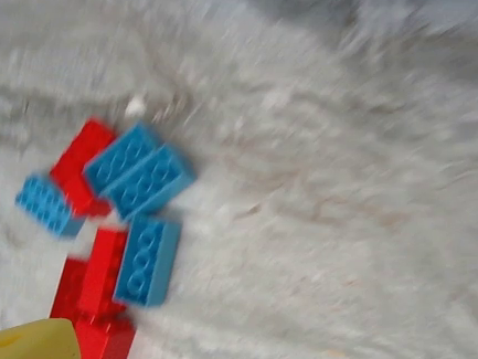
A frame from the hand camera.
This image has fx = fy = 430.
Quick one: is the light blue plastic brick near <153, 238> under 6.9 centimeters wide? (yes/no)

yes

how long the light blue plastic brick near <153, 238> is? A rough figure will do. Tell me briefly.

I'd guess 6 centimeters.

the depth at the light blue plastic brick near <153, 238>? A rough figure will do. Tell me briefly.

32 centimeters or so.

